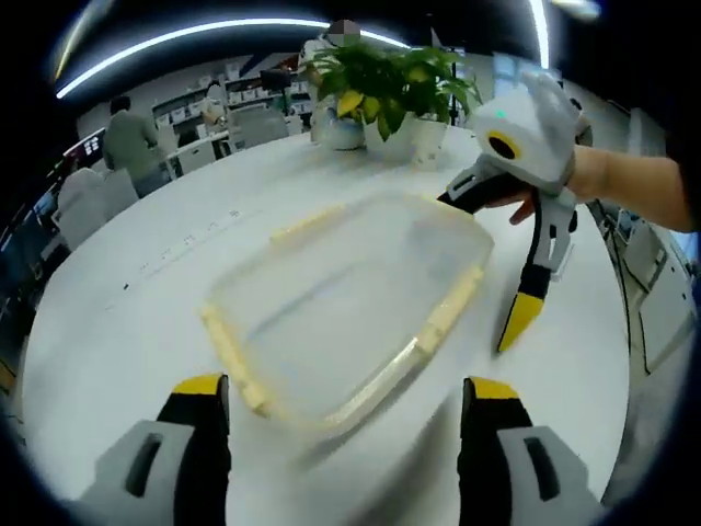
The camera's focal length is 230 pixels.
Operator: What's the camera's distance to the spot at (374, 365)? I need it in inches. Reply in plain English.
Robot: Close to 5.9 inches.
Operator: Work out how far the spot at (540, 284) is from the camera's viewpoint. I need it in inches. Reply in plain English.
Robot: Somewhere near 4.9 inches.
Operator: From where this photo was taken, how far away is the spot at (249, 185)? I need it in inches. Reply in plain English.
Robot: I'd estimate 17.0 inches.
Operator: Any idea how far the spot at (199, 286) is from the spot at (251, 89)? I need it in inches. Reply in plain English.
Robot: Just about 215.5 inches.
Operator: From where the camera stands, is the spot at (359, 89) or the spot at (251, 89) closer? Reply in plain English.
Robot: Closer: the spot at (359, 89)
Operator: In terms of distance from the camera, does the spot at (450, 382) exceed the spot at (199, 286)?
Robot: No
